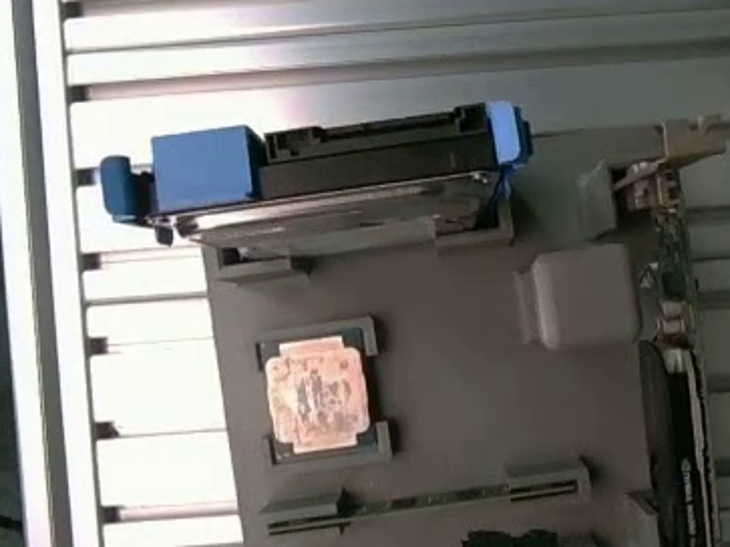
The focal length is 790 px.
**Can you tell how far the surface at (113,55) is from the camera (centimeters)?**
39.4 cm from the camera.

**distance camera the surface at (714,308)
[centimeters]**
The depth is 35.7 cm.

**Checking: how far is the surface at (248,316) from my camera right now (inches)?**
14.7 in or so.

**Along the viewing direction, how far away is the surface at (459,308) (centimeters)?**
36.1 cm or so.

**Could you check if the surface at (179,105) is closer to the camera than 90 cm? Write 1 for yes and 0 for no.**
1

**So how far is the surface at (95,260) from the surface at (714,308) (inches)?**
My estimate is 11.6 in.

